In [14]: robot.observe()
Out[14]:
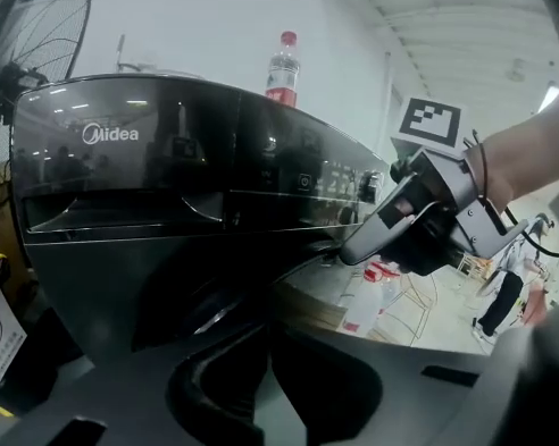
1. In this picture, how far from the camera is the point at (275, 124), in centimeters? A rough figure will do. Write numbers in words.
Sixteen centimetres
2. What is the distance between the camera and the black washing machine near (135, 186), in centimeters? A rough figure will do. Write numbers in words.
Eleven centimetres
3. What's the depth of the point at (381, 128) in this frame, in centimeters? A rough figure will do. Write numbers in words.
One hundred fifty-six centimetres
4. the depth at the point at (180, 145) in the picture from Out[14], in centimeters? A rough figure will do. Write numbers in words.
Twelve centimetres
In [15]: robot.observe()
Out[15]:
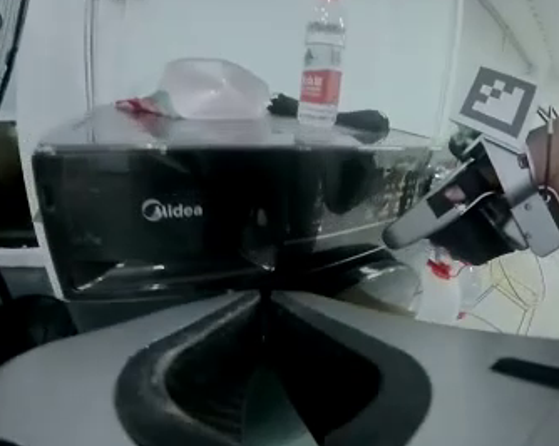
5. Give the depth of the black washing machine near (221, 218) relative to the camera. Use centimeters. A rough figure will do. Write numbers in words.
Twenty-one centimetres
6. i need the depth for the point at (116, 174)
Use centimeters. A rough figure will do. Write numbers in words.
Sixteen centimetres
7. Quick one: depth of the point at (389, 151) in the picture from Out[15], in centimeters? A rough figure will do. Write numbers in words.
Twenty-seven centimetres
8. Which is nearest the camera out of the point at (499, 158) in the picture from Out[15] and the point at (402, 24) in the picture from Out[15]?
The point at (499, 158) in the picture from Out[15]
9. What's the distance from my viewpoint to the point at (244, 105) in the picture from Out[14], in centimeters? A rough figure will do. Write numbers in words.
Fourteen centimetres
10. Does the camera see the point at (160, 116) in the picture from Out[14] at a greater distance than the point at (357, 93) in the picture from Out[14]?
No
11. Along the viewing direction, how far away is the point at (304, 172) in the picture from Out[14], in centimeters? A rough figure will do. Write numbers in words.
Twenty centimetres
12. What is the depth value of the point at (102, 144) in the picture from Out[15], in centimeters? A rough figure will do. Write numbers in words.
Fifteen centimetres
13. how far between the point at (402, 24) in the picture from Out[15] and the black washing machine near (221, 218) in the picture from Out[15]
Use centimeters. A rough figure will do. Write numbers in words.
One hundred fifty-five centimetres
